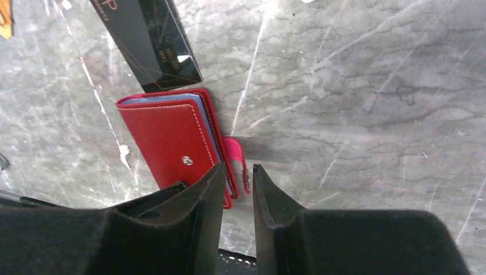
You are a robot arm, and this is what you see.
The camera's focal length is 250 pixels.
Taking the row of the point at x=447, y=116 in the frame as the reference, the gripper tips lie below it.
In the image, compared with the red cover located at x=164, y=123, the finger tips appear lower.
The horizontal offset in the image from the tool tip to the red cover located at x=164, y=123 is 5.3 cm to the left.
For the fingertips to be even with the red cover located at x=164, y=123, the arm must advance 3.8 cm.
